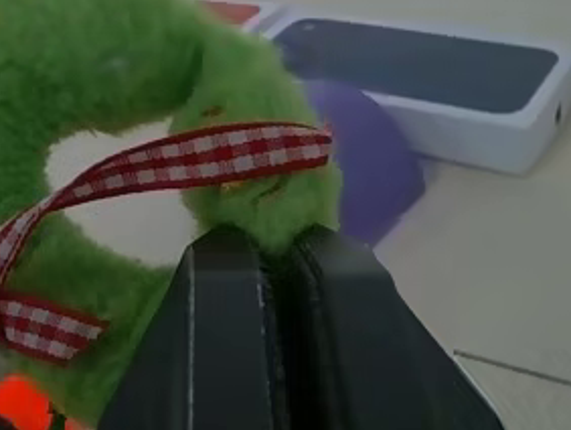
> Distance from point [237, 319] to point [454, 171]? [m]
roughly 0.339 m
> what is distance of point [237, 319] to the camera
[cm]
roughly 7.2 cm
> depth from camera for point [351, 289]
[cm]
roughly 7.9 cm
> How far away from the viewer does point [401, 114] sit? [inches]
roughly 16.2 in
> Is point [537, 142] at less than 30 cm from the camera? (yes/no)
no
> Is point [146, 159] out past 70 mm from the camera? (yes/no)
yes
